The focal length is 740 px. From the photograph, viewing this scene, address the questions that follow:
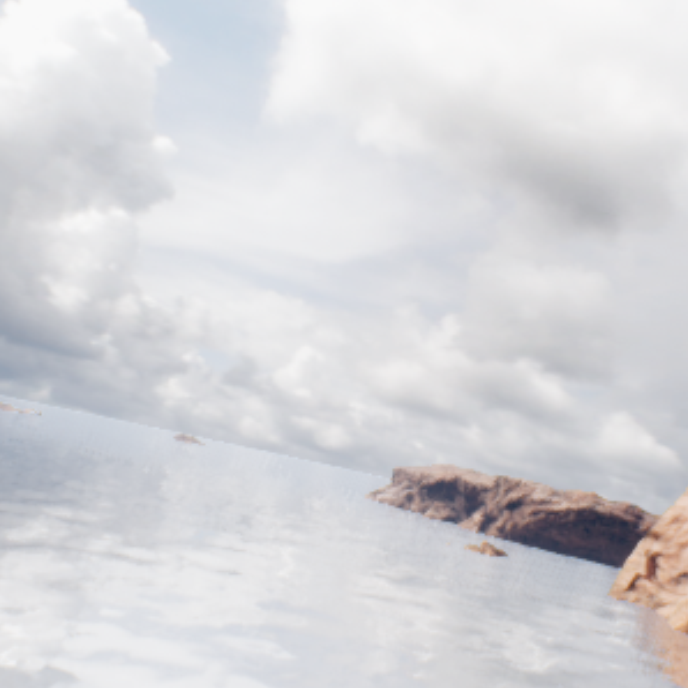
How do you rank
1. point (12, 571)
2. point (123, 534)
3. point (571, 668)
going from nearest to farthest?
point (12, 571) < point (571, 668) < point (123, 534)

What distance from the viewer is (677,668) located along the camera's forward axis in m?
71.5

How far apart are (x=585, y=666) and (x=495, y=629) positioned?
32.4ft

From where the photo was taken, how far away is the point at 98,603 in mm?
51468

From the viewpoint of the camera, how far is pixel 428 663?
54.1m

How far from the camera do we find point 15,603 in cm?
4764

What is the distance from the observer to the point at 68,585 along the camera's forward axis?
180 ft

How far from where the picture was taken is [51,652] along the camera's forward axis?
133ft

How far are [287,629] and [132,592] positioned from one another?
12035 mm

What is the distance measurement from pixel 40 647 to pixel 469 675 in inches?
1153

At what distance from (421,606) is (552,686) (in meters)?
21.9

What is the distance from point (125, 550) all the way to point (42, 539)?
24.8ft

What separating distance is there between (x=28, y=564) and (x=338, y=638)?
2460 cm

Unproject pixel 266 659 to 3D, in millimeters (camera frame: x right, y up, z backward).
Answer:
(-4801, -19854, -47253)

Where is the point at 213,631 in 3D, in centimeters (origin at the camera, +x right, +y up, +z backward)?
(-873, -1941, -5068)

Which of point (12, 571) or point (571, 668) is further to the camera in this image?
point (571, 668)

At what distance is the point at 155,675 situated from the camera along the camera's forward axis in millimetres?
40303

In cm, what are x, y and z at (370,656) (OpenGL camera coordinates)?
(195, -2208, -5276)

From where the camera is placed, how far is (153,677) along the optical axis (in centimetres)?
3990

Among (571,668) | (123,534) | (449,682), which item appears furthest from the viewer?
(123,534)

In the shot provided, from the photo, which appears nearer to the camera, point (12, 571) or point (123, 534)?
point (12, 571)

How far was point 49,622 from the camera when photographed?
45.5 meters
